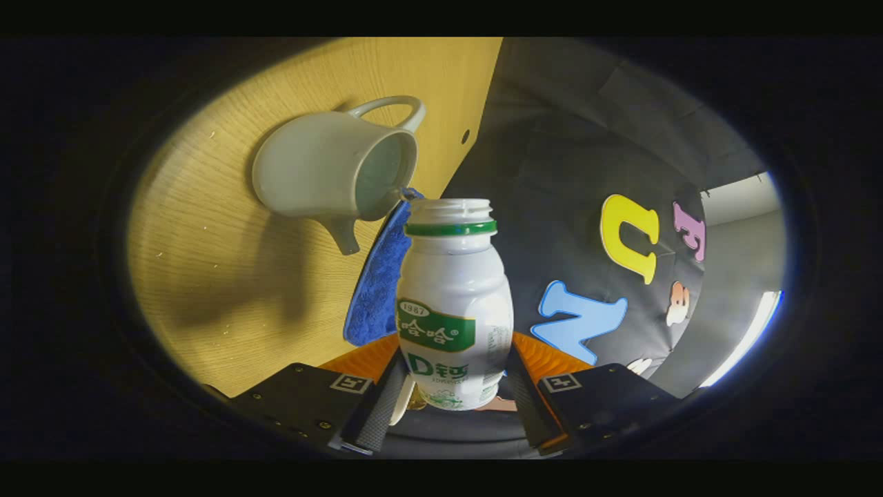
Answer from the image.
1. Could a parallel gripper set to 0.03 metres close around the bottle?
No
